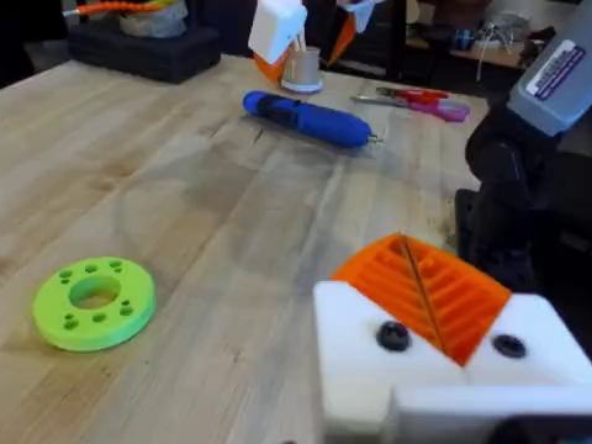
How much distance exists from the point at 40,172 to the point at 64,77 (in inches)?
12.80

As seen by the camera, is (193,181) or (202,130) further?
(202,130)

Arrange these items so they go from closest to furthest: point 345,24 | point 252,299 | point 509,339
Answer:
point 509,339 → point 252,299 → point 345,24

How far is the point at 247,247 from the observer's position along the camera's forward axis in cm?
44.5

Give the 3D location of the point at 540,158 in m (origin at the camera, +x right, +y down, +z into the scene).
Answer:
(0.217, -0.056, 0.400)

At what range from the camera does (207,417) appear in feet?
0.976

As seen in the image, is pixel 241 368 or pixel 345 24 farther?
pixel 345 24

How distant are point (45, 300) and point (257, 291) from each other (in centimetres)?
16.7

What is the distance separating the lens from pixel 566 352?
109 millimetres

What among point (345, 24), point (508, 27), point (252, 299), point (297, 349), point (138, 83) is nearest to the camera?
point (297, 349)

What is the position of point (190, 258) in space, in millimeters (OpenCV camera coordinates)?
(-100, 34, 424)

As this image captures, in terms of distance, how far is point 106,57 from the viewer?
79.9cm

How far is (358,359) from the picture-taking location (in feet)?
0.343

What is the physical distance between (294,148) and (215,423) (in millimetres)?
413

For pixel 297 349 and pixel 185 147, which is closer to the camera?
pixel 297 349

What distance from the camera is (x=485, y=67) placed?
161.1 cm

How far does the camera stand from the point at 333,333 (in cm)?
11.2

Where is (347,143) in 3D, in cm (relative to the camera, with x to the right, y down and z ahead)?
(7.2, -10.9, 62.9)

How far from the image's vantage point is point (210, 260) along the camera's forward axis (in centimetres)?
42.3

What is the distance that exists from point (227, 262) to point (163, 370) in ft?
0.418

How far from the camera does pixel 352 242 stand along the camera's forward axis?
18.42 inches

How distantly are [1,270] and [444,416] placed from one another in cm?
42.0

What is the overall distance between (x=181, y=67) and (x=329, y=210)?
1.446ft
